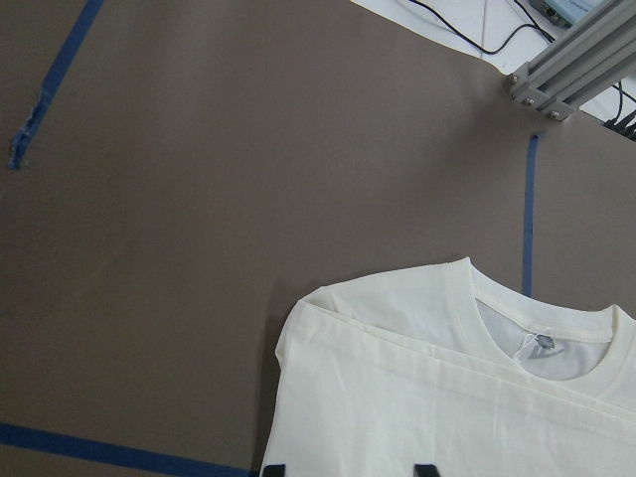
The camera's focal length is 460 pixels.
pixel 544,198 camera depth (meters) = 0.441
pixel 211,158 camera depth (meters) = 0.331
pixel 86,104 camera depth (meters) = 0.310
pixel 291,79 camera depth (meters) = 0.377
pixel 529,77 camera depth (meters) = 0.445
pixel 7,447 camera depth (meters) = 0.241
